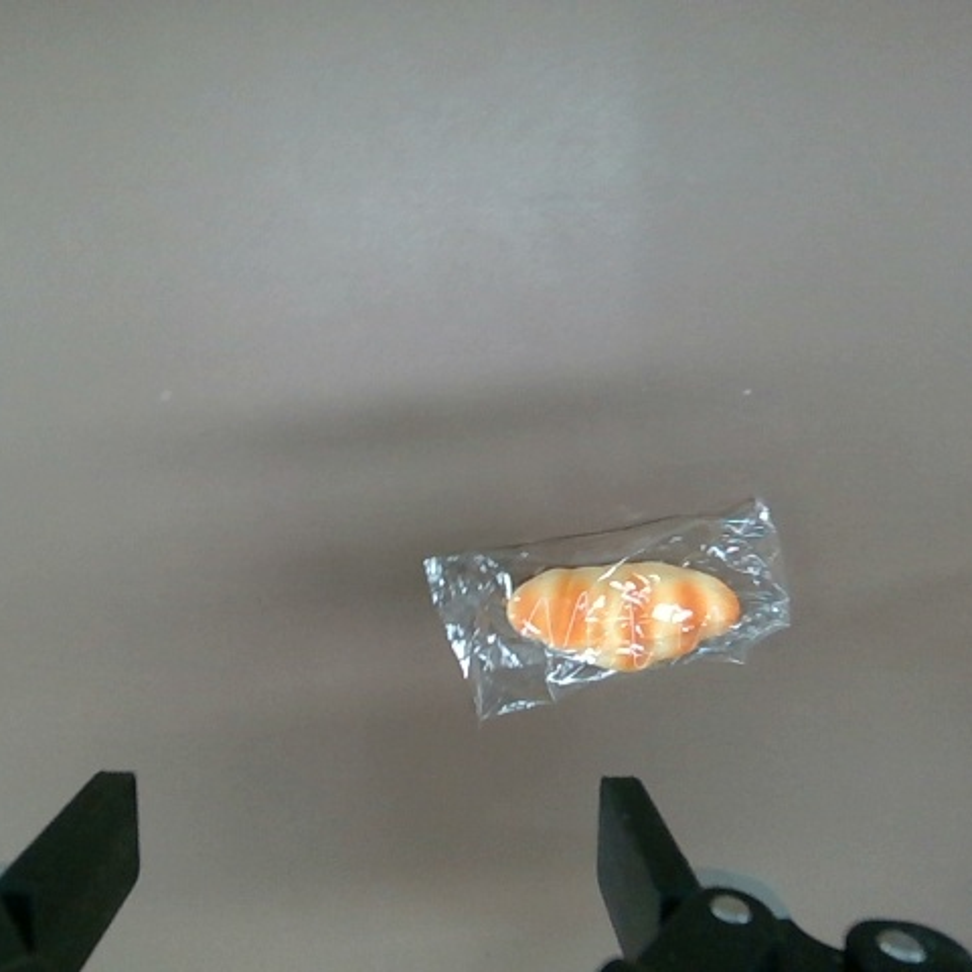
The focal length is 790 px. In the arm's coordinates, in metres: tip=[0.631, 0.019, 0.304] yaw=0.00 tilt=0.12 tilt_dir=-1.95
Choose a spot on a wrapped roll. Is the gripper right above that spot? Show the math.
Wrapped roll: pixel (620, 614)
Spot straight below the gripper: (419, 442)
Error right in the picture ≈ 0.112 m
Error up in the picture ≈ -0.090 m
Picture right, in the arm's axes = (cos(yaw), sin(yaw)) = (cos(0.00), sin(0.00)) = (1.000, 0.000)
Picture up, in the arm's axes = (-sin(yaw), cos(yaw)) = (0.000, 1.000)
Move = error right * picture right + error up * picture up = 0.112 * (1.000, 0.000) + (-0.090) * (0.000, 1.000) = (0.112, -0.090) m
Goal = tip + move = (0.631, 0.019) + (0.112, -0.090) = (0.743, -0.071) m
Length of the move = sqrt(0.112^2 + (-0.090)^2) = 0.144 m
Lined up (within 0.02 m)? 0.144 >= 0.02, so no
